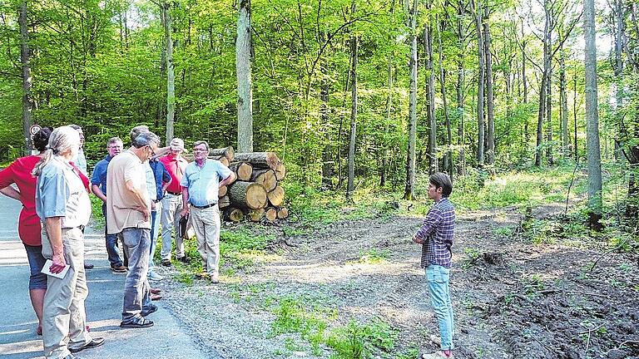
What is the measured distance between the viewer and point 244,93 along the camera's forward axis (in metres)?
12.1

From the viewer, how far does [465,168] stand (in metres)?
22.7

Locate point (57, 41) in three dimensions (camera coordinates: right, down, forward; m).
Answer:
(-13.97, -7.35, 22.33)

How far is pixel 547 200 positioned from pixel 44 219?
13.7 m

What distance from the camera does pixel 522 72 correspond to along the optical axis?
128ft

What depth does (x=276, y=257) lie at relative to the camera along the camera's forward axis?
323 inches

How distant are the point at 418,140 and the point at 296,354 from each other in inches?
800

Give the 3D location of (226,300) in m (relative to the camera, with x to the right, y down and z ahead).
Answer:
(-1.23, 1.60, 5.52)

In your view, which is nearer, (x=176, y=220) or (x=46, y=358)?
(x=46, y=358)

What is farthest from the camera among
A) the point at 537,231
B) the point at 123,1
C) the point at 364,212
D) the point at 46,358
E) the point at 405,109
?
the point at 123,1

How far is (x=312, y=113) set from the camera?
13.5 meters

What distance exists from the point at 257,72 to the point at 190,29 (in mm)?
8830

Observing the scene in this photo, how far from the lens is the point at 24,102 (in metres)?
19.7

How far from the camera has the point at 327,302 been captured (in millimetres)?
5738

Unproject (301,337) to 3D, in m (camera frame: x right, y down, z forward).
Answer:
(-0.19, 1.69, 4.45)

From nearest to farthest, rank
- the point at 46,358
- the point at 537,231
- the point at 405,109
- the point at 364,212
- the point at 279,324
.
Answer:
the point at 46,358
the point at 279,324
the point at 537,231
the point at 364,212
the point at 405,109

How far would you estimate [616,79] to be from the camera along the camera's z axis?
8.88 meters

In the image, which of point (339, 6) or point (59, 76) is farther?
point (59, 76)

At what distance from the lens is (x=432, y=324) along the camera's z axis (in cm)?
522

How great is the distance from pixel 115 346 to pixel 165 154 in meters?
3.56

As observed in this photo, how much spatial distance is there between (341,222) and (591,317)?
7411 millimetres

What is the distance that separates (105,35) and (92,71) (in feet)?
17.3

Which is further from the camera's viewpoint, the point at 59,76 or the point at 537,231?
the point at 59,76
